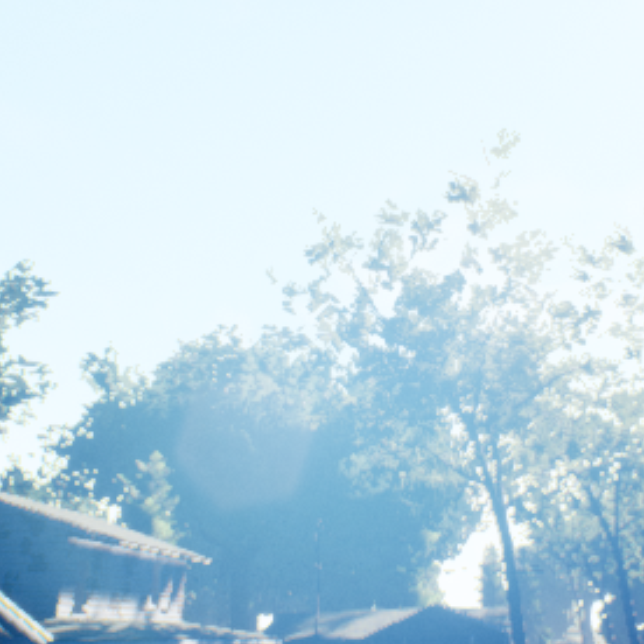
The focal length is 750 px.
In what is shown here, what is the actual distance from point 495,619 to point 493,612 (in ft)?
5.87

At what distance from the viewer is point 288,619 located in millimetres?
67167

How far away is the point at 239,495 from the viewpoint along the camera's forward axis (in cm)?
7618

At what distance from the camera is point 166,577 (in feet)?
119

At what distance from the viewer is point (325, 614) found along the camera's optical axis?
6736cm

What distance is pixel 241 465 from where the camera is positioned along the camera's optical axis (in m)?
77.6

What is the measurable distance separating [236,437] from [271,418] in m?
4.19

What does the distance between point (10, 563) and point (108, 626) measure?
17.5 ft

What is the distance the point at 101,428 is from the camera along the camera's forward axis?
82267mm

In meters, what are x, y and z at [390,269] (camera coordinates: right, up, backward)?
(3.18, 2.26, -32.05)

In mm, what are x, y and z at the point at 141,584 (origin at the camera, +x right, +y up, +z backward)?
(-7521, -11325, -33564)

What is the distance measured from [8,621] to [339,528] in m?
69.3

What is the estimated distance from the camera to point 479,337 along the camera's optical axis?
3098cm

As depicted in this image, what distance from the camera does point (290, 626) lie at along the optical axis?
214 feet

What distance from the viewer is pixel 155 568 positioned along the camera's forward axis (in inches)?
1498

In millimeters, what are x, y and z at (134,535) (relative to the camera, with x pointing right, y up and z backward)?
(-8203, -9655, -35178)
